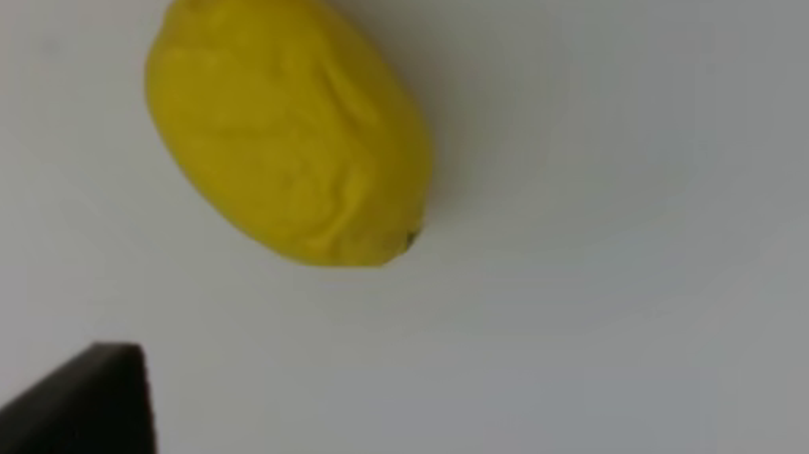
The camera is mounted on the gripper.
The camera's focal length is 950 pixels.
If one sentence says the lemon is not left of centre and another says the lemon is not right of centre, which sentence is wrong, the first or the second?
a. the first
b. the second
a

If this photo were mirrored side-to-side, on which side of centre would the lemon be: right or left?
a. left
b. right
b

